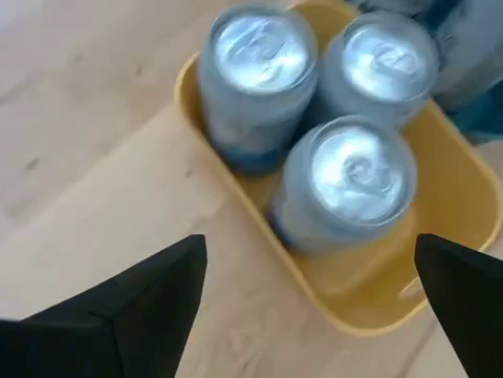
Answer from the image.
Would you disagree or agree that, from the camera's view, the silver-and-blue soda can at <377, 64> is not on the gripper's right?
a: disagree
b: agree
a: disagree
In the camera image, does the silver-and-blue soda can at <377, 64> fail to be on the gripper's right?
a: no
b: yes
a: no
